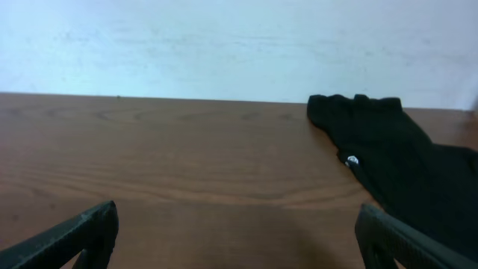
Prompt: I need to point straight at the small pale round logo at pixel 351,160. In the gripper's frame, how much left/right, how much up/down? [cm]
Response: right 18.3; down 13.0

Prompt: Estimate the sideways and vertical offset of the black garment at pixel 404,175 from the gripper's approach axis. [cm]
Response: right 24.5; down 13.3

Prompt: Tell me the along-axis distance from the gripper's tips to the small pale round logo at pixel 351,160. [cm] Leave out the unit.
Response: 26.6

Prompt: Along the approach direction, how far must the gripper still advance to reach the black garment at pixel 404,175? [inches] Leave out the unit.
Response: 8.9

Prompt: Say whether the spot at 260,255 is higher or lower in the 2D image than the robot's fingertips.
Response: lower

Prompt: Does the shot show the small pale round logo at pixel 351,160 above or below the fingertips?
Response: above

